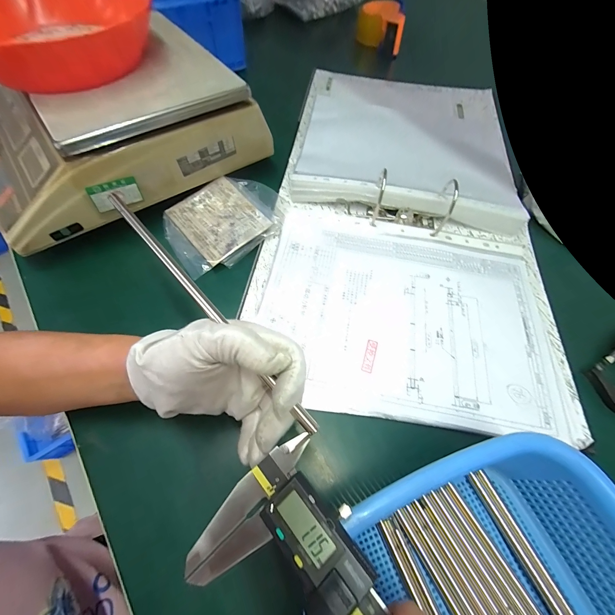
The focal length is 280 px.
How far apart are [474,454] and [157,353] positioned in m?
0.212

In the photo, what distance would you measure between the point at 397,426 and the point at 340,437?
0.053 m

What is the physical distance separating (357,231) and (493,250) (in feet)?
0.558

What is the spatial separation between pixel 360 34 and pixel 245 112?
0.494 m

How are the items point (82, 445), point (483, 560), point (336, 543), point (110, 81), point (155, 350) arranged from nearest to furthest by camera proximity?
point (336, 543) → point (155, 350) → point (483, 560) → point (82, 445) → point (110, 81)

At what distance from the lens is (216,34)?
0.528 m

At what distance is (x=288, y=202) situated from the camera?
0.380 metres

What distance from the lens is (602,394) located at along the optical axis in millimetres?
270

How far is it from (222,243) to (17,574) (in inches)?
11.75

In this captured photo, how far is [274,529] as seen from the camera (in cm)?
13.7

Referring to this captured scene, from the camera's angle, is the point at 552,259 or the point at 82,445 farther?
the point at 552,259

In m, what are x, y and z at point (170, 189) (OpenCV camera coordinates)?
(-0.168, -0.145, 0.336)

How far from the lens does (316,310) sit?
0.297 m

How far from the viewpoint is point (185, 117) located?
29.6 centimetres

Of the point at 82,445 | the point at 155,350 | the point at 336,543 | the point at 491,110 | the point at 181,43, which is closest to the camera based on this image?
the point at 336,543

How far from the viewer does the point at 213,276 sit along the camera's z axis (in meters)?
0.318

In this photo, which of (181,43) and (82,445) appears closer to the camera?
(82,445)

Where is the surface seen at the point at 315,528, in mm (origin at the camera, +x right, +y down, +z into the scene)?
(4, 113, 141)

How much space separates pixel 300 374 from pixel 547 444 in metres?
0.174

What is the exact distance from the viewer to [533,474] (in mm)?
212

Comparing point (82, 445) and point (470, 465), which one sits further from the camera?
point (82, 445)

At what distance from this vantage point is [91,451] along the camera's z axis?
9.21 inches

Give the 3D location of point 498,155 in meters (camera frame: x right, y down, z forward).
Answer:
(0.289, -0.231, 0.418)
